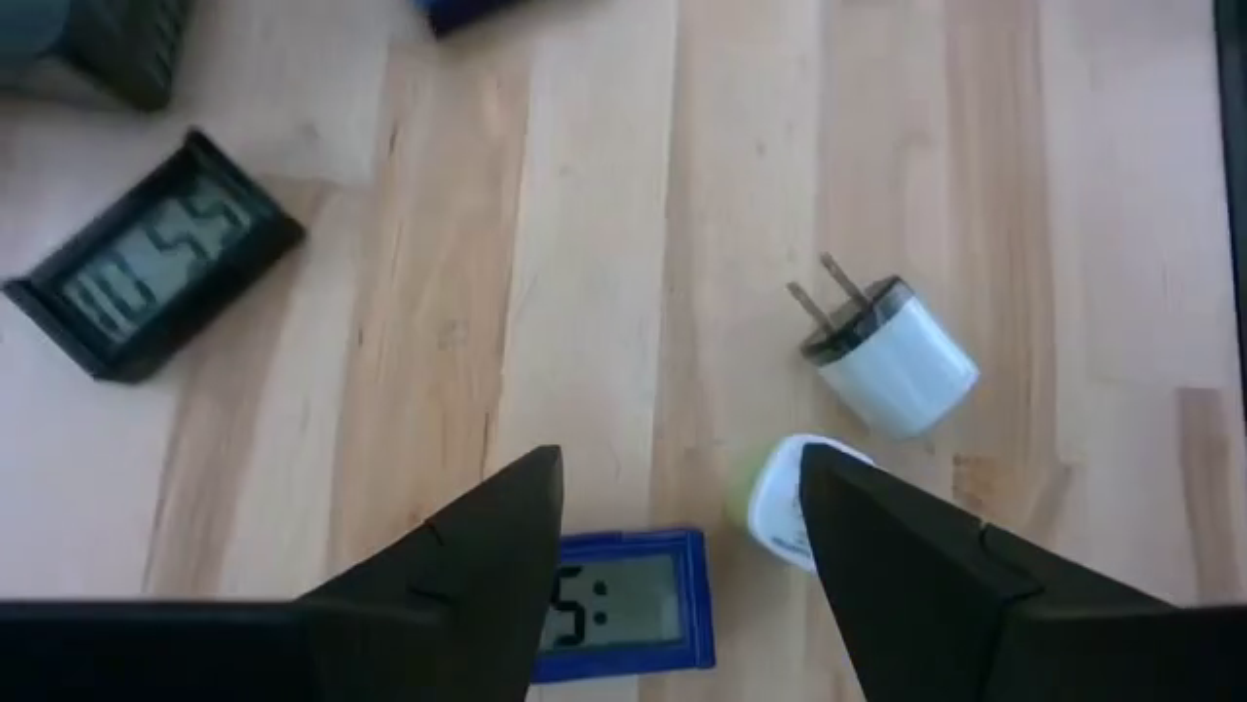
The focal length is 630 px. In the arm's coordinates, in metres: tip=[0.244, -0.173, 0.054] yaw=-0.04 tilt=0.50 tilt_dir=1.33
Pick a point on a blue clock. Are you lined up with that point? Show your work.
Blue clock: pixel (622, 609)
Spot straight below the gripper: (641, 458)
Gap right in the image ≈ -0.007 m
Gap up in the image ≈ -0.037 m
Image right, in the arm's axes = (cos(yaw), sin(yaw)) = (cos(-0.04), sin(-0.04)) = (0.999, -0.040)
Image up, in the arm's axes = (-sin(yaw), cos(yaw)) = (0.040, 0.999)
Move = gap right × image right + gap up × image up = -0.007 × (0.999, -0.040) + (-0.037) × (0.040, 0.999) = (-0.008, -0.037) m
Target = tip + move = (0.244, -0.173) + (-0.008, -0.037) = (0.236, -0.210) m
Distance to move = √((-0.008)² + (-0.037)²) = 0.038 m
Lined up (within 0.02 m)? 0.038 ≥ 0.02, so no
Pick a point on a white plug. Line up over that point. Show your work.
White plug: pixel (887, 359)
Spot straight below the gripper: (641, 458)
Gap right in the image ≈ 0.058 m
Gap up in the image ≈ 0.024 m
Image right, in the arm's axes = (cos(yaw), sin(yaw)) = (cos(-0.04), sin(-0.04)) = (0.999, -0.040)
Image up, in the arm's axes = (-sin(yaw), cos(yaw)) = (0.040, 0.999)
Move = gap right × image right + gap up × image up = 0.058 × (0.999, -0.040) + 0.024 × (0.040, 0.999) = (0.059, 0.022) m
Target = tip + move = (0.244, -0.173) + (0.059, 0.022) = (0.303, -0.151) m
Distance to move = √(0.059² + 0.022²) = 0.063 m
Lined up to begin with (within 0.02 m)? 0.063 ≥ 0.02, so no
